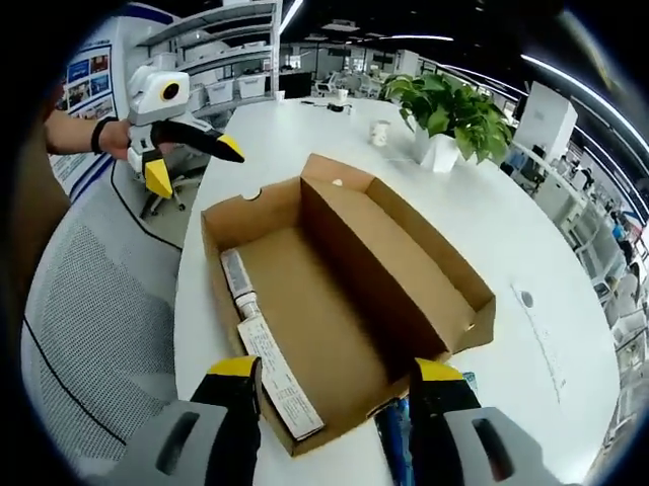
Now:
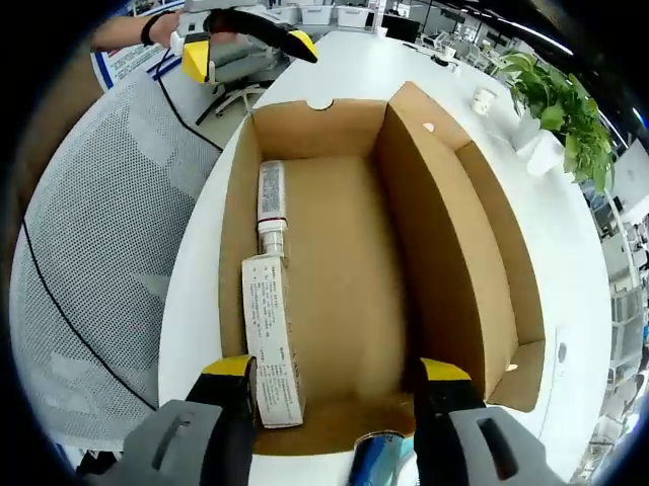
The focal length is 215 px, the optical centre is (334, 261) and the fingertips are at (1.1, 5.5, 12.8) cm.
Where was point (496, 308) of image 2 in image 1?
[437, 295]
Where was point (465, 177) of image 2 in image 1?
[378, 209]
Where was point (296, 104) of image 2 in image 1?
[234, 200]
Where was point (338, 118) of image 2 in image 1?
[267, 202]
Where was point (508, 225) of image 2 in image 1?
[425, 230]
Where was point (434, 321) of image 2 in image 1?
[390, 321]
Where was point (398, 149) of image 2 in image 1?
[318, 211]
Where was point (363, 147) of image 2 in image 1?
[292, 218]
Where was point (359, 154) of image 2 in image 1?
[291, 225]
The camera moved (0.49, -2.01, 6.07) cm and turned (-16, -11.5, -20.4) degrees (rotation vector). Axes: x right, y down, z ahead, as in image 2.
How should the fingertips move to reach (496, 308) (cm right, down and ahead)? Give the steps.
Same point in image 1: (437, 295)
Lens distortion: too large to triangulate
Estimated depth: about 14.1 cm
Right of the camera: about 13.6 cm
Down from the camera: about 4.0 cm
From the fingertips = (right, down, depth) - fingertips = (13.6, 4.0, 14.1) - (1.1, 5.5, 12.8) = (12.5, -1.5, 1.3) cm
Would the fingertips close on that exact spot? no
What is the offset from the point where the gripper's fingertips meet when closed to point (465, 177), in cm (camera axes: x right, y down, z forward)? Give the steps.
Same point in image 1: (378, 209)
Lens distortion: too large to triangulate
Estimated depth: about 23.8 cm
Right of the camera: about 17.9 cm
Down from the camera: about -11.5 cm
From the fingertips = (right, down, depth) - fingertips = (17.9, -11.5, 23.8) - (1.1, 5.5, 12.8) = (16.8, -17.0, 11.0) cm
Would the fingertips close on that exact spot? no
